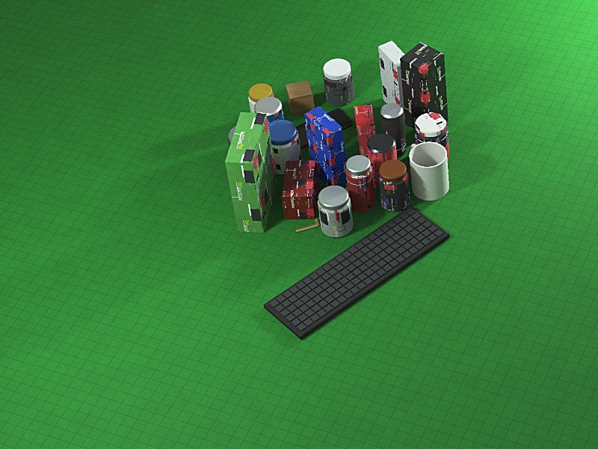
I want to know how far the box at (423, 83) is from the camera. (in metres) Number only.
4.08
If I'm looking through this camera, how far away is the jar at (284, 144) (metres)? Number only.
4.09
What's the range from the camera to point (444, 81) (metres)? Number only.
4.14
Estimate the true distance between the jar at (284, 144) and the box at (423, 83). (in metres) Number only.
0.35
